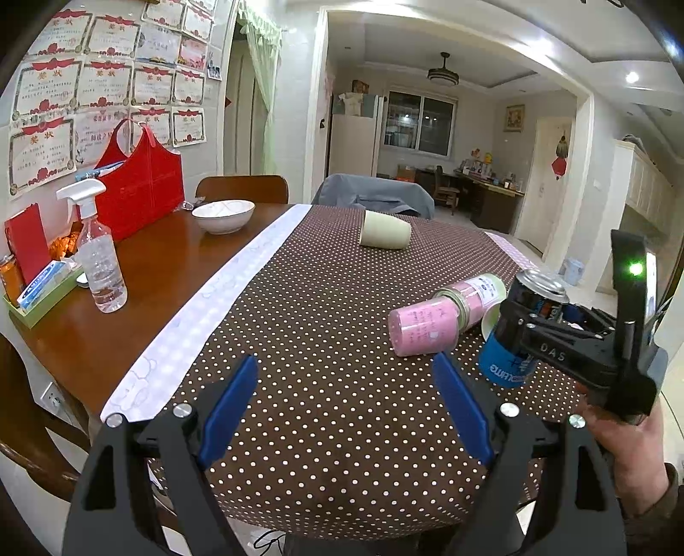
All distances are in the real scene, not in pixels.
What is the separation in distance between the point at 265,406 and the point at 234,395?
158 millimetres

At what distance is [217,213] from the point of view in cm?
64.3

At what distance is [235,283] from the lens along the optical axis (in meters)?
0.407

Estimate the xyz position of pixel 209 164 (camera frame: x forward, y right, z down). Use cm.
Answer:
(127.2, -77.9, -70.4)

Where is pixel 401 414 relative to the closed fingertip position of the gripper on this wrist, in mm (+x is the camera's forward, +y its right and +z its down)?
(96, 56, 88)

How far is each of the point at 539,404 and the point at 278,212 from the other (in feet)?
2.599

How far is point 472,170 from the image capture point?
4320 millimetres

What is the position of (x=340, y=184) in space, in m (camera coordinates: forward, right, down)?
(1.058, -0.012, -0.428)

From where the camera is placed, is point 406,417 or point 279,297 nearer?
point 406,417

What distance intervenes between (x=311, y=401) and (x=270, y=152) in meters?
2.382

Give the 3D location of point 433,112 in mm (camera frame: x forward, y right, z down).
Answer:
(4050, 1733, -3331)

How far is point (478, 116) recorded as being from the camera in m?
3.855

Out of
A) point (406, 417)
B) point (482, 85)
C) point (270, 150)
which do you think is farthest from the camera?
point (482, 85)

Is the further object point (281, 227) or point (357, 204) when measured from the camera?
point (357, 204)

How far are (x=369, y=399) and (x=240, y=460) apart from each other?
0.446 ft

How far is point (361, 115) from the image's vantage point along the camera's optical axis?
3.257m

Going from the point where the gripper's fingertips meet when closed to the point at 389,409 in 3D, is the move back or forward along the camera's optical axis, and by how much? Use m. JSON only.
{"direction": "forward", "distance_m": 0.102}

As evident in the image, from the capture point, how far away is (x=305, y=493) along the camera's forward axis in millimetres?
155

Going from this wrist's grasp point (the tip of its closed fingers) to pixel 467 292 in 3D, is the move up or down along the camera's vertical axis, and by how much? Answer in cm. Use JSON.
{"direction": "up", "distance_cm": 2.7}

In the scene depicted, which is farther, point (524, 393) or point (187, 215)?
point (187, 215)

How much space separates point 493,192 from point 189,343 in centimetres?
419.9

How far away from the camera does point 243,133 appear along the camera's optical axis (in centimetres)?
198.3

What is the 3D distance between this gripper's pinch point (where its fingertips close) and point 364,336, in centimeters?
20.2

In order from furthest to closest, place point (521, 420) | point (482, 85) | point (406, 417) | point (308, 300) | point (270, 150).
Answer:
point (482, 85) > point (270, 150) > point (308, 300) > point (406, 417) > point (521, 420)

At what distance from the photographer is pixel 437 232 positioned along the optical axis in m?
0.737

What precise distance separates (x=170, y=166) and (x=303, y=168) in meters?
1.741

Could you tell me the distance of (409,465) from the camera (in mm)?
178
